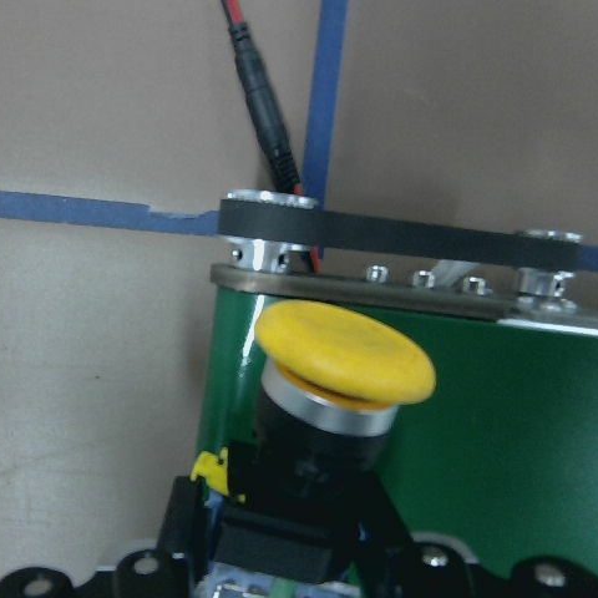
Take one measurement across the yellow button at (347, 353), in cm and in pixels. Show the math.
Actual size ≈ 4.3 cm
Opposite edges: (266, 310), (427, 397)
Size in pixels = √((427 − 266)² + (397 − 310)²) = 183 px
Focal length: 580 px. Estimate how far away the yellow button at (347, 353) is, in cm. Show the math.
Depth = focal length × actual size ÷ size in pixels = 580 × 4.3 ÷ 183 = 13.6 cm
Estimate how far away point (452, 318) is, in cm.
15.9
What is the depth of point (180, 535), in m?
0.125
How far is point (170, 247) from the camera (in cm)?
22.4
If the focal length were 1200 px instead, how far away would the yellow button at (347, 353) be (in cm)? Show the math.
Depth = focal length × actual size ÷ size in pixels = 1200 × 4.3 ÷ 183 = 28.2 cm
